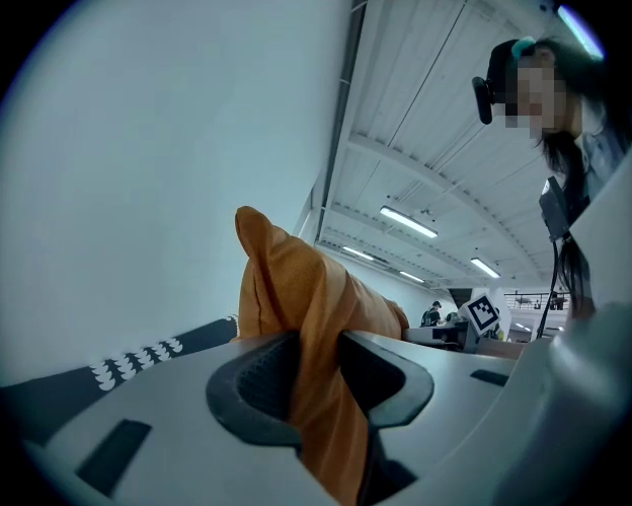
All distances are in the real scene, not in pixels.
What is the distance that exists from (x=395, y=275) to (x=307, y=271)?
240.35 inches

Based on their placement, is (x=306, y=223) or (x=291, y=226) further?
(x=306, y=223)

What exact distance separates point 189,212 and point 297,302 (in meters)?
0.441

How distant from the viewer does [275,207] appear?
0.966 metres

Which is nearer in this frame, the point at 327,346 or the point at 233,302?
the point at 327,346

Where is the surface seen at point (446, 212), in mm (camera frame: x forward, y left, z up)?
(2185, -2296, 728)

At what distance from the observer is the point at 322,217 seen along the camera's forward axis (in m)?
4.235

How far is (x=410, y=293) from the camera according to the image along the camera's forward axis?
17.203 feet

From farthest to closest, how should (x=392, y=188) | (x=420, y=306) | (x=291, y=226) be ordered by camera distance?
(x=420, y=306)
(x=392, y=188)
(x=291, y=226)

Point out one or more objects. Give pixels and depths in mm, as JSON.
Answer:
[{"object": "orange fabric", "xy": [318, 339], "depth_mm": 92}]

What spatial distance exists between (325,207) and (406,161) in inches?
81.30

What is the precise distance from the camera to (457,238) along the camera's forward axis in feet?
8.648

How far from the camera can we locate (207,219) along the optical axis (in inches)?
16.80

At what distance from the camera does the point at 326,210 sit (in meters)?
3.521

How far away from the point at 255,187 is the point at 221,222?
240 millimetres

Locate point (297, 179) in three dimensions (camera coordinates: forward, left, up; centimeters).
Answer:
(115.0, 14.9, 58.2)

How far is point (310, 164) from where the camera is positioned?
4.409 ft

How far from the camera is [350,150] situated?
1.948m
